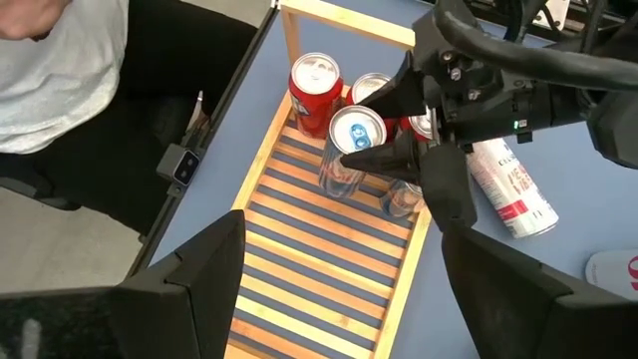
depth of the surface at <195, 123> relative to the surface at <403, 297>, how much more
Use inches.
Answer:
2.4in.
i need the depth for the surface at <278, 115>
Use inches.
Answer:
18.8in.
Say the depth of the surface at <411, 255>. Use inches.
Answer:
16.5in.
